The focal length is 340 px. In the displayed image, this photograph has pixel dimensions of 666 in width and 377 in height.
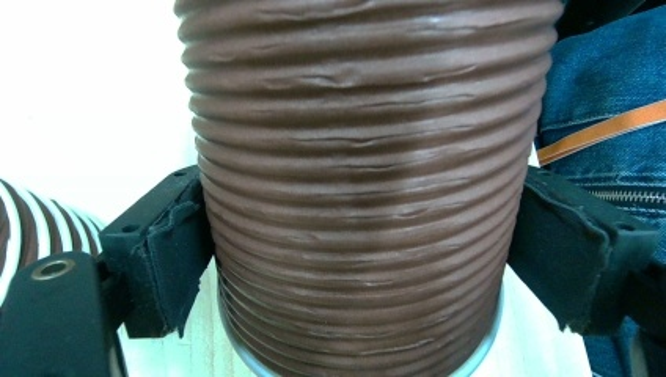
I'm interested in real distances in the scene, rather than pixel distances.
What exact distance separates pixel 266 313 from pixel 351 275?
0.075 feet

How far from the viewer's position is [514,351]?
201mm

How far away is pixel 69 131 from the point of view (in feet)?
0.689

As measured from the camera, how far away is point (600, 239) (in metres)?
0.066

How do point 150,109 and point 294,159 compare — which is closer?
point 294,159

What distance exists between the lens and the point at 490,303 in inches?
3.18

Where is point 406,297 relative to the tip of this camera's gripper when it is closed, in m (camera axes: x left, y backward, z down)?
(-0.004, 0.046, 0.019)

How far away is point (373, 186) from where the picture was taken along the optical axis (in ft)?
0.185

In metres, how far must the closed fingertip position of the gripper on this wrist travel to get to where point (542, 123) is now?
0.220

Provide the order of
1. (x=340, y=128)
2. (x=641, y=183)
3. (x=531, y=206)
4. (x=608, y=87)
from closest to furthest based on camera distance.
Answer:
(x=340, y=128), (x=531, y=206), (x=641, y=183), (x=608, y=87)

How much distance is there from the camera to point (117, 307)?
6.8 cm

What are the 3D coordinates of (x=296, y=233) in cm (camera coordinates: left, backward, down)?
(0.7, -6.2, 0.8)

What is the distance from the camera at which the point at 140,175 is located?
20.6 cm

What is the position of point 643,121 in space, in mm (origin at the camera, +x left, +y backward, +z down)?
(-182, -199, -39)

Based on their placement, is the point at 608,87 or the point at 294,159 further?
the point at 608,87

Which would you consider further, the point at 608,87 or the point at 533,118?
the point at 608,87

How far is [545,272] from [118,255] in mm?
95

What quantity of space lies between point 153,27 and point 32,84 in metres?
0.084

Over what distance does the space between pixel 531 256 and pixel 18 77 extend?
297 millimetres

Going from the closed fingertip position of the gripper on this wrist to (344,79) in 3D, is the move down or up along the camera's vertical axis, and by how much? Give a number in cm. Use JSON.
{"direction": "up", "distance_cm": 1.8}

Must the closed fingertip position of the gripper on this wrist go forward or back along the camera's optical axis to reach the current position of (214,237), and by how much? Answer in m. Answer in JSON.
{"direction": "back", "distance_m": 0.032}

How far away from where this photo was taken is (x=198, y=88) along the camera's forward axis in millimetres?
64

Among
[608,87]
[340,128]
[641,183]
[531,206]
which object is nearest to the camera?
[340,128]

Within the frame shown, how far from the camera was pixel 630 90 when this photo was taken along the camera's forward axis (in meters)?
0.212

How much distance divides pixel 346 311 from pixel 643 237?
5.9cm

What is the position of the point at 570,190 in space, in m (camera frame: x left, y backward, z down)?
(-0.058, -0.082, 0.000)
